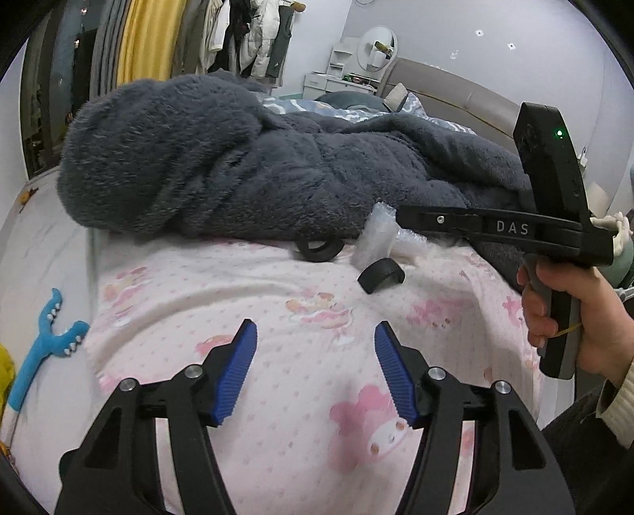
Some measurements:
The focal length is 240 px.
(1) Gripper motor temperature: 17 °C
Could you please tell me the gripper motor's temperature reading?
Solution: 17 °C
(2) Which one is closer up, the spot at pixel (236, 193) or the spot at pixel (288, 348)?
Solution: spot at pixel (288, 348)
(3) what is distance of the fleece blanket at (238, 166) to the camera
Use centimetres. Number only.
Solution: 19.6
(4) If I'm looking through this camera, how far away is the spot at pixel (514, 236)? Use centimetres. Number only.
Solution: 9.9
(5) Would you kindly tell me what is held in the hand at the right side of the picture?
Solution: It is a black handheld device with a small green light.
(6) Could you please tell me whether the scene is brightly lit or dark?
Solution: The scene is brightly lit, with the room clearly visible.
(7) Which of the spot at pixel (203, 180) or the spot at pixel (362, 279) is the shorter distance from the camera?
Solution: spot at pixel (203, 180)
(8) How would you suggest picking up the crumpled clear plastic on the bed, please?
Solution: Pinch it gently.
